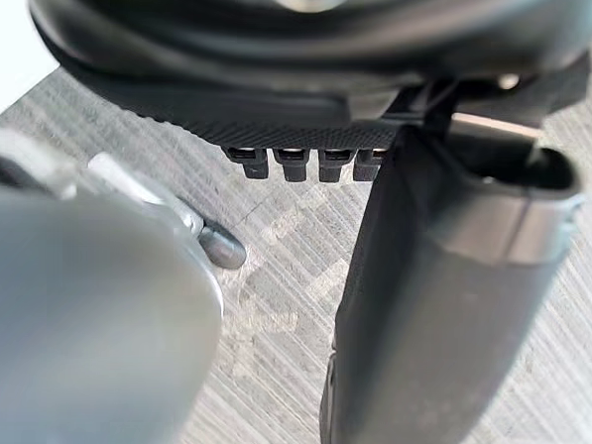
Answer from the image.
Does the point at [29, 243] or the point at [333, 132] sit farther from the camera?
the point at [29, 243]

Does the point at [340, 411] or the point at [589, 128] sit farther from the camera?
the point at [589, 128]

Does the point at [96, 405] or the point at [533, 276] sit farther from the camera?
the point at [96, 405]

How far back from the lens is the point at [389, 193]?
5.8 centimetres

